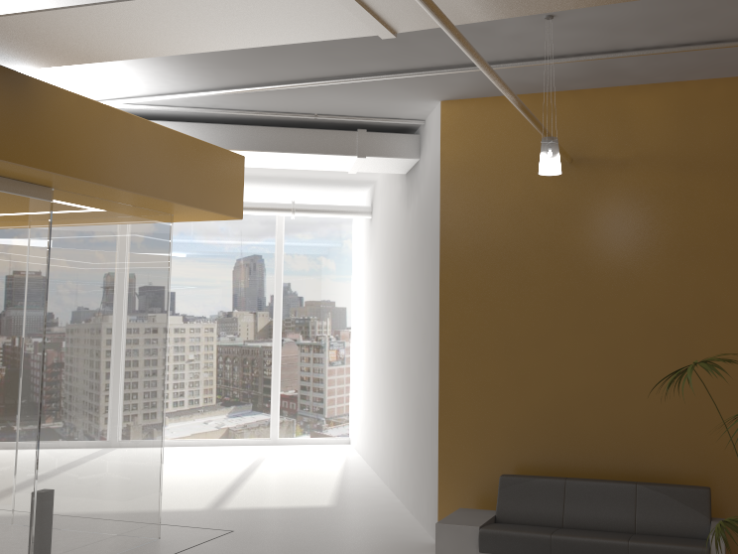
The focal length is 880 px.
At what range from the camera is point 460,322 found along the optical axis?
8901 mm

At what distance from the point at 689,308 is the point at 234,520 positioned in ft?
17.8

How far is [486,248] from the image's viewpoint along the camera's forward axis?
29.0 ft

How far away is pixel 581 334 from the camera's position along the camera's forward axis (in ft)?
27.6

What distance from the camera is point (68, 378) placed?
791 cm

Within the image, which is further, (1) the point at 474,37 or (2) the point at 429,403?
(2) the point at 429,403

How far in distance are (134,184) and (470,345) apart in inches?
141

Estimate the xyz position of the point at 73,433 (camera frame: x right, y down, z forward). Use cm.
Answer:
(-258, 136, 797)

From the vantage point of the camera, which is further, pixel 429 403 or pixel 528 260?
pixel 429 403

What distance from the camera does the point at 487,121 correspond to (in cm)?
893

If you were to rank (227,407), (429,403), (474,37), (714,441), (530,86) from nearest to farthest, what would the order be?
1. (474,37)
2. (714,441)
3. (530,86)
4. (429,403)
5. (227,407)

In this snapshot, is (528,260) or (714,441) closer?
(714,441)

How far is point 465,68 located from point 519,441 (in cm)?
362

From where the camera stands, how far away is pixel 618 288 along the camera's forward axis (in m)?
8.31

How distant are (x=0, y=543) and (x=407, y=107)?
18.3ft

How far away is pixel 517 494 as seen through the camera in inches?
321

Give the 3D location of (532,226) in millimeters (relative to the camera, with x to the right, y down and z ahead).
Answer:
(1627, -498, 8679)

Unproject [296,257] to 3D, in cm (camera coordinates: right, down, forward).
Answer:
(-139, -37, 1692)

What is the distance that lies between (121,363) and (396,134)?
4.01 metres

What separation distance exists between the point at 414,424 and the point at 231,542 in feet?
8.11

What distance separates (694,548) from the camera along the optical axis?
22.7 ft

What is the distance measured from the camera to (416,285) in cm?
1033

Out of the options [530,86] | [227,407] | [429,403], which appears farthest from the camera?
[227,407]
